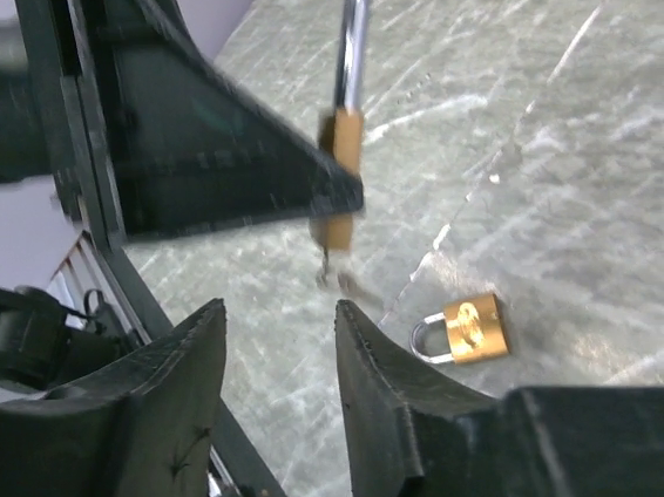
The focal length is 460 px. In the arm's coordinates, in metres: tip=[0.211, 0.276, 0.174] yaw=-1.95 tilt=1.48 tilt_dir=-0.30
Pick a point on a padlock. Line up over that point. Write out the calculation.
Padlock: at (472, 319)
Going straight down, the gripper lands at: (480, 409)
Error right in the image ≈ 0.010 m
Error up in the image ≈ 0.047 m
Image right, in the arm's axes = (cos(yaw), sin(yaw)) = (cos(-1.95), sin(-1.95)) = (-0.370, -0.929)
Image up, in the arm's axes = (-sin(yaw), cos(yaw)) = (0.929, -0.370)
Move = error right * image right + error up * image up = 0.010 * (-0.370, -0.929) + 0.047 * (0.929, -0.370) = (0.040, -0.027) m
New position = tip + move = (0.211, 0.276) + (0.040, -0.027) = (0.251, 0.249) m
Length of the move = sqrt(0.040^2 + (-0.027)^2) = 0.048 m
Lined up already (within 0.02 m)? 0.048 >= 0.02, so no
